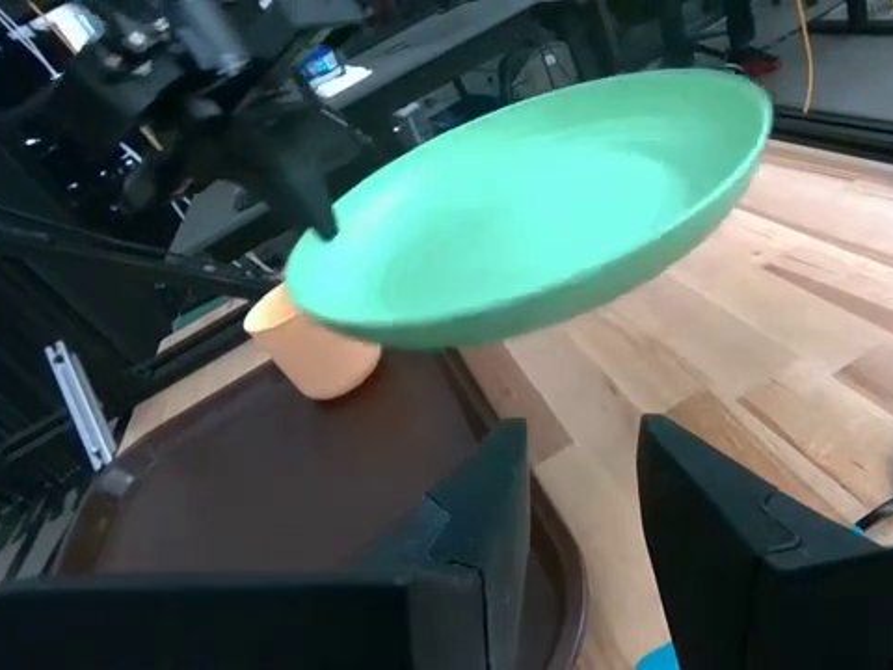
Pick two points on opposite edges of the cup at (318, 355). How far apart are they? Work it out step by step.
Physical size ≈ 11.2 cm
Edge pixels: (252, 311), (360, 383)
Apparent size = √((360 - 252)² + (383 - 311)²) = 130 px
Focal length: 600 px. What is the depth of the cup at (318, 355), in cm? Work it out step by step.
Depth = focal length × physical size / apparent size = 600 × 11.2 / 130 = 51.7 cm
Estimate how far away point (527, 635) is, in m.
0.280
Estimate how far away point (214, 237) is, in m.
1.033
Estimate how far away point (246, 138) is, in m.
0.324
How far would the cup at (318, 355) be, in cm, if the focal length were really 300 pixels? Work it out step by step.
Depth = focal length × physical size / apparent size = 300 × 11.2 / 130 = 25.8 cm
